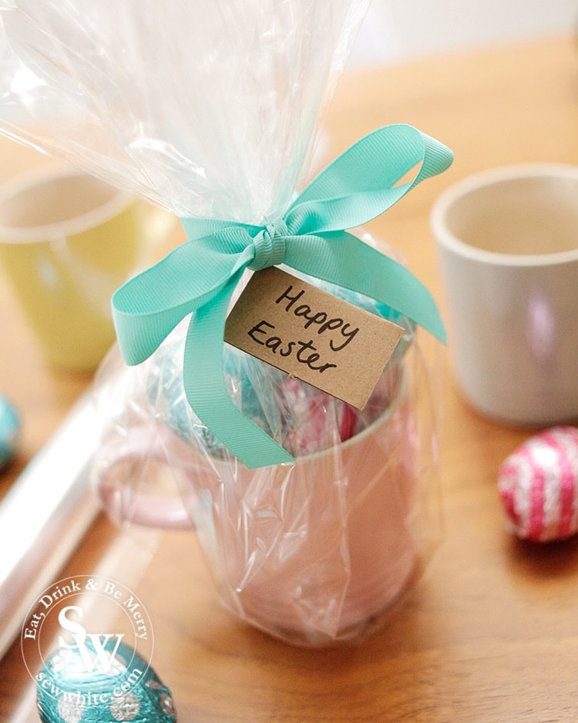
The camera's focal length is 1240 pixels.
**What is the Euclidean distance between the mug handle at [135, 497] and the teal ribbon bow at [290, 247] in m? Just the number.**
0.115

**How much does the teal ribbon bow measure along its longest side in m? Just the number.**
0.123

**Tell me how far into the scene the ribbon tail at [216, 392] sits, measured from the camera. Give it in m. Just the number.**
0.390

**Let's figure out how wide the mug handle at [135, 497] is. Give it in m. Just the number.**
0.037

